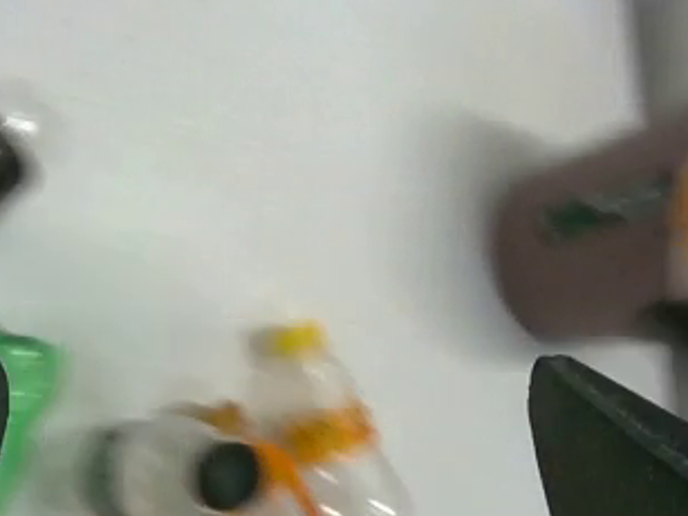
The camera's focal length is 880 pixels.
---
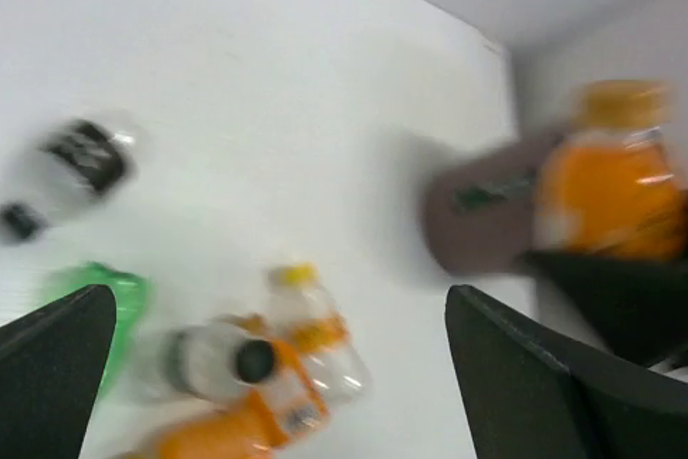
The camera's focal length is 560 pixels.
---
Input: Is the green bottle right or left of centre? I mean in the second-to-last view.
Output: left
